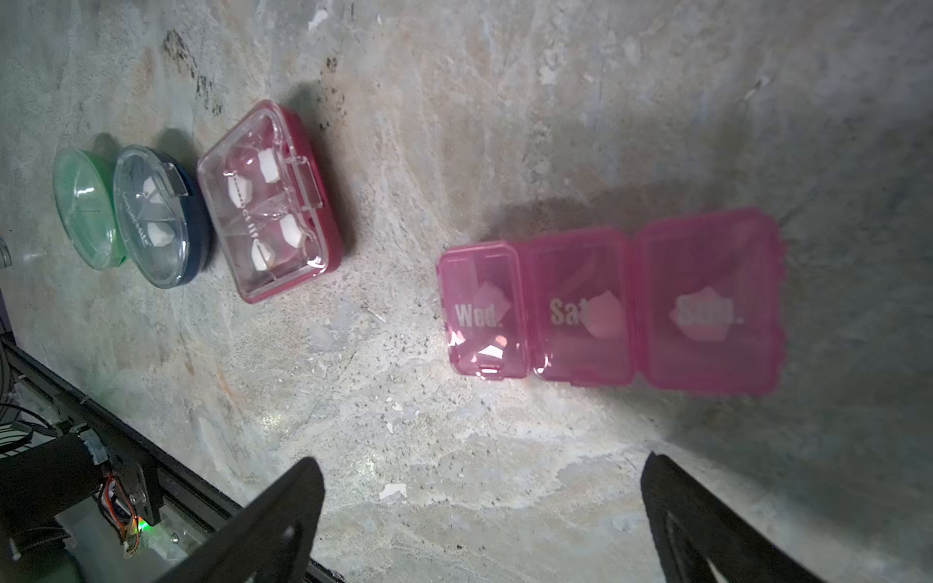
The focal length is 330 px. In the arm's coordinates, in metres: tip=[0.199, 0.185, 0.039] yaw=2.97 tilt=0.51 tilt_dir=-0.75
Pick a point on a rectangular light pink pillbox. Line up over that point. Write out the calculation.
Rectangular light pink pillbox: pixel (605, 301)
Spot straight below the gripper: (514, 409)
Gap right in the picture ≈ 0.030 m
Gap up in the picture ≈ 0.048 m
Picture right, in the arm's axes = (cos(yaw), sin(yaw)) = (cos(2.97), sin(2.97)) = (-0.985, 0.171)
Picture up, in the arm's axes = (-sin(yaw), cos(yaw)) = (-0.171, -0.985)
Move = gap right × picture right + gap up × picture up = 0.030 × (-0.985, 0.171) + 0.048 × (-0.171, -0.985) = (-0.038, -0.042) m
New position = tip + move = (0.199, 0.185) + (-0.038, -0.042) = (0.161, 0.143) m
Length of the move = √((-0.038)² + (-0.042)²) = 0.057 m
Lined up to begin with (within 0.02 m)? 0.057 ≥ 0.02, so no
